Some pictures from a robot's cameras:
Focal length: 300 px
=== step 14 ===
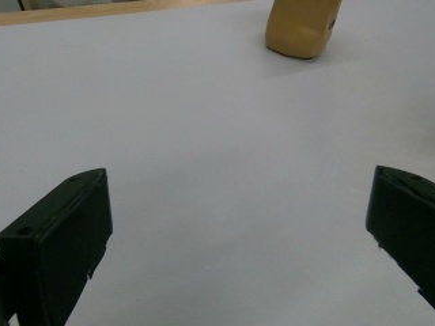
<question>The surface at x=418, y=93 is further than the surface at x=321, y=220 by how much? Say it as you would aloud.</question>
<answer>eleven centimetres</answer>
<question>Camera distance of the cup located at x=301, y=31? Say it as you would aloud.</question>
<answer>twenty-nine centimetres</answer>
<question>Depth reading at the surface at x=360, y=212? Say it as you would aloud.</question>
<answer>nineteen centimetres</answer>
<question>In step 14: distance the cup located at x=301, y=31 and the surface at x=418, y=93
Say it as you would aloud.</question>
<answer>thirteen centimetres</answer>
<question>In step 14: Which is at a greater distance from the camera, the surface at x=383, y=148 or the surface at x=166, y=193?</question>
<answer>the surface at x=383, y=148</answer>
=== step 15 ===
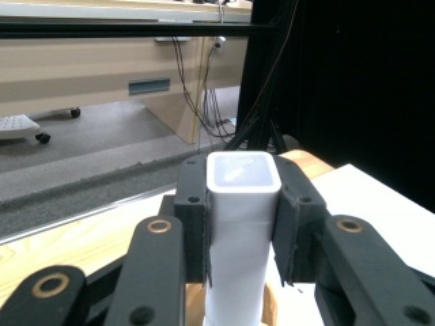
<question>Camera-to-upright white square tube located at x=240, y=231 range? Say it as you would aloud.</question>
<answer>nine centimetres</answer>
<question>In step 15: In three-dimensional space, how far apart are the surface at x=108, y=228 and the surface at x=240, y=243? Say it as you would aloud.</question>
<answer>thirty centimetres</answer>
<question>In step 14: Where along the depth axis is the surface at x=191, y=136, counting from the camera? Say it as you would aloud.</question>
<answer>twenty-two centimetres</answer>
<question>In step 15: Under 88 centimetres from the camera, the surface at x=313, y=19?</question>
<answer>no</answer>
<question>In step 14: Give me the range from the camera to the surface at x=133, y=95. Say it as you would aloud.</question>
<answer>twenty-five centimetres</answer>
